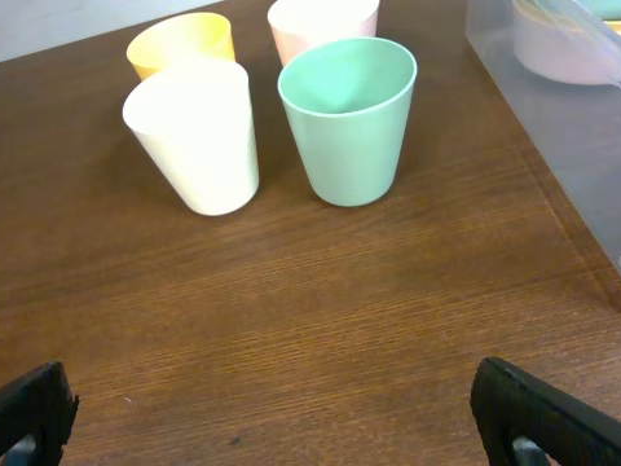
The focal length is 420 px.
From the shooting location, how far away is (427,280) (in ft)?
0.803

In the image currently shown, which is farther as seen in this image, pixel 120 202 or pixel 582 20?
pixel 120 202

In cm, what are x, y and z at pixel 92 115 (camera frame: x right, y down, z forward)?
(-22.0, -11.8, 40.7)

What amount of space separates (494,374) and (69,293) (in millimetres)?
270

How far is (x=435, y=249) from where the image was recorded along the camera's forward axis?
0.845 feet

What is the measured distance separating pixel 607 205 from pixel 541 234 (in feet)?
0.116

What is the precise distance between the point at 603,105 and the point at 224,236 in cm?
22.1

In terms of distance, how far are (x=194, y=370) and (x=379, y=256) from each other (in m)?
0.126

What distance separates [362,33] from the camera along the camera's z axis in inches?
11.00

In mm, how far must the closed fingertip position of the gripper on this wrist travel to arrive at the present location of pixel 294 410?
125

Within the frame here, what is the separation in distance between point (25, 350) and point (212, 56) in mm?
228

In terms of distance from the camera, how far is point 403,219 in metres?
0.274

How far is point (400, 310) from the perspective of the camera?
23.5 centimetres

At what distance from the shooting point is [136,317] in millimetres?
252

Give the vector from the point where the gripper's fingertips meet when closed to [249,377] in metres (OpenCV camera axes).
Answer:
(-0.024, 0.043, 0.126)

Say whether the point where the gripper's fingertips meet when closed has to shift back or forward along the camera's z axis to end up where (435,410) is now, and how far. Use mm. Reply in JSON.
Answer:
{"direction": "forward", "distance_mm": 106}

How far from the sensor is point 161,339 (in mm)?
241

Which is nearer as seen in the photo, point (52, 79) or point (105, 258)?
point (105, 258)

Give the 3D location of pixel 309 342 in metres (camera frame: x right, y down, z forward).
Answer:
(-0.001, 0.059, 0.229)

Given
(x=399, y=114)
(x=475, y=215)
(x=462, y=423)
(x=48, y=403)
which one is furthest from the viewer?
(x=475, y=215)

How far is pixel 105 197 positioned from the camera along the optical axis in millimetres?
326

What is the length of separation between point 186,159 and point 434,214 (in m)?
0.157

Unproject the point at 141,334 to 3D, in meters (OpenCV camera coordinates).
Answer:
(-0.101, 0.061, 0.244)

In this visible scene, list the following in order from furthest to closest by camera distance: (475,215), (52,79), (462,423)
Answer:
(52,79) → (475,215) → (462,423)

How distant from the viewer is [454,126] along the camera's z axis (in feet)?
1.062

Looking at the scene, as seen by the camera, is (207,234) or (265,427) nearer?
(265,427)

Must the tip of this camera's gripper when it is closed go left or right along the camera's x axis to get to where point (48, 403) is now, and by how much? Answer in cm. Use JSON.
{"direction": "left", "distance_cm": 4.5}
